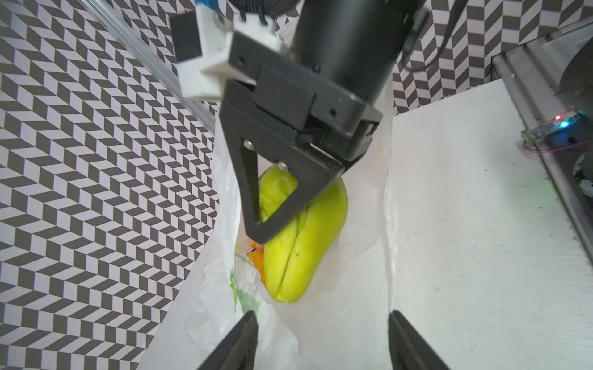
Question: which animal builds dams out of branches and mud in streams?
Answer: beavers do that.

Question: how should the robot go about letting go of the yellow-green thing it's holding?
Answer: lower it gently first, then open the jaws slowly so it doesn't drop hard or snag anything nearby.

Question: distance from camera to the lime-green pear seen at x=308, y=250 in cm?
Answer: 13.4 cm.

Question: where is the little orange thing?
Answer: it's in the white plastic bag, partly behind the yellow-green object.

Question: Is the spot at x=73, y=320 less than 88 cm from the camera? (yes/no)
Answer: Yes.

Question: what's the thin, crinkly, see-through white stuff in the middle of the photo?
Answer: it looks like a plastic bag.

